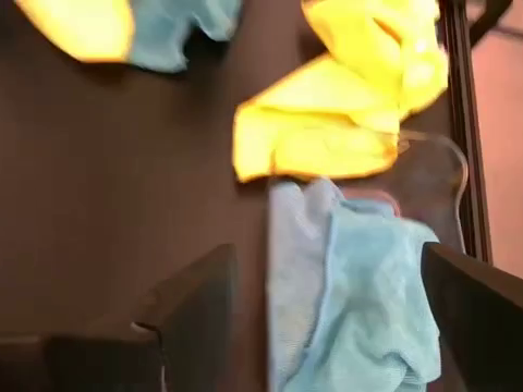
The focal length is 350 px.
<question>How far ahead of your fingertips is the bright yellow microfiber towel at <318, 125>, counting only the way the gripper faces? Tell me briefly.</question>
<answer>The bright yellow microfiber towel at <318, 125>: 30.3 cm.</answer>
